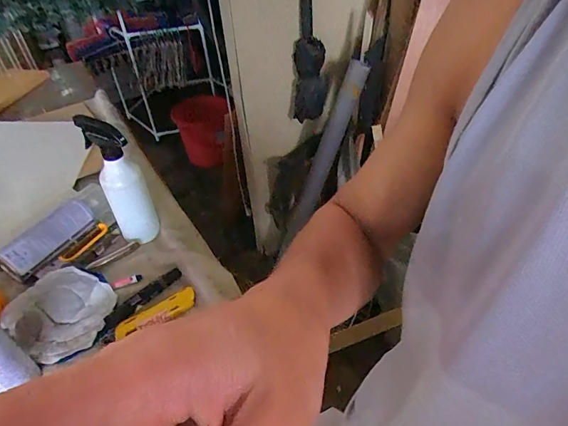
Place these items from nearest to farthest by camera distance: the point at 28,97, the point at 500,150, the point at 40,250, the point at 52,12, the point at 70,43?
the point at 500,150 < the point at 40,250 < the point at 28,97 < the point at 52,12 < the point at 70,43

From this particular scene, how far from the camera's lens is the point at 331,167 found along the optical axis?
50.89 inches

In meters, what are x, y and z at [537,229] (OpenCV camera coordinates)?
(0.109, 0.007, 0.172)

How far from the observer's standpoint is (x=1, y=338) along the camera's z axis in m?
0.487

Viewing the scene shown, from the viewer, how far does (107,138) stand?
61.5cm

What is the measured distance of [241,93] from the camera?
1.234 metres

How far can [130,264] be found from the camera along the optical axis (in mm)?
699

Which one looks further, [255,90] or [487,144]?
[255,90]

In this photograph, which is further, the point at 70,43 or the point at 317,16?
the point at 70,43

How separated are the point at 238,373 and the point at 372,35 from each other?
1167 mm

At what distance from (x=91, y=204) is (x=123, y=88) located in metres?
1.948

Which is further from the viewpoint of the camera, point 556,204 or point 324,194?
point 324,194

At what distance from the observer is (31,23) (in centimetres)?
175.1

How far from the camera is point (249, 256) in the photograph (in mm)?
1945

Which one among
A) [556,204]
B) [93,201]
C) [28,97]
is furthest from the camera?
[28,97]

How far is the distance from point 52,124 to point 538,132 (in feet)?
3.787

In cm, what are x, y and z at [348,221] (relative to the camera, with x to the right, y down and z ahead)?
(5.4, 0.7, 33.2)

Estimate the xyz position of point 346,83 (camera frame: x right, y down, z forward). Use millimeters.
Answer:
(183, -378, 1169)

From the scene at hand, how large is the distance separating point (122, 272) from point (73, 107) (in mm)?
677

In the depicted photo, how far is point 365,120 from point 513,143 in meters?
1.046

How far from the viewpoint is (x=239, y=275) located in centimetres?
191.1

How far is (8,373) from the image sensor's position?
499 mm

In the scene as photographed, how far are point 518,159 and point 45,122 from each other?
1.143m
